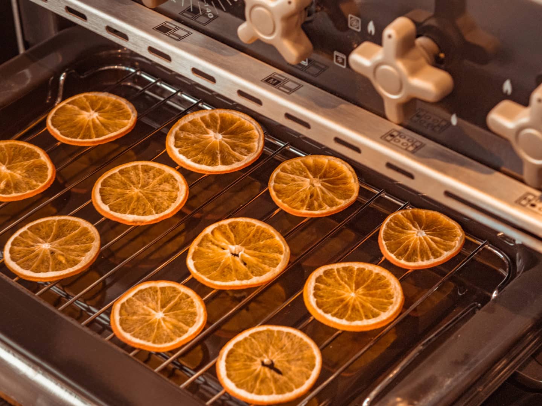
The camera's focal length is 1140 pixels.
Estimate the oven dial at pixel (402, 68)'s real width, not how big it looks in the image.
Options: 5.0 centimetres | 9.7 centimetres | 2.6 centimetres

5.0 centimetres

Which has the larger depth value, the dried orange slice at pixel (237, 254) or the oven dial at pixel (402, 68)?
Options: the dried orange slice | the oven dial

the dried orange slice

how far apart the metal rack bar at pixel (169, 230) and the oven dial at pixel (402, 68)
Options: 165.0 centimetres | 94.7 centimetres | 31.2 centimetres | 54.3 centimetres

31.2 centimetres

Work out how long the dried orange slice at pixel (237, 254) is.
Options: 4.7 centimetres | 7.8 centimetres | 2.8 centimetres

7.8 centimetres

